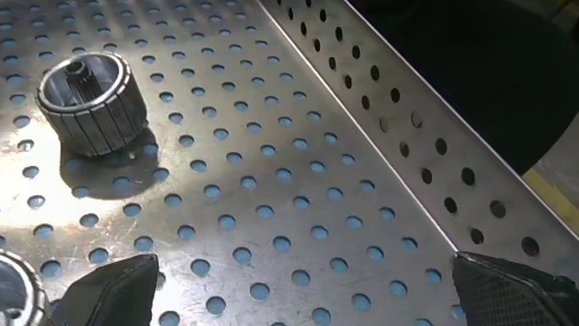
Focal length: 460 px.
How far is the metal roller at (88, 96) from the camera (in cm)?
18.7
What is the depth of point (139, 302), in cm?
9.0
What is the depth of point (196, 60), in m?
0.248
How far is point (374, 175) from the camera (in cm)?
20.2
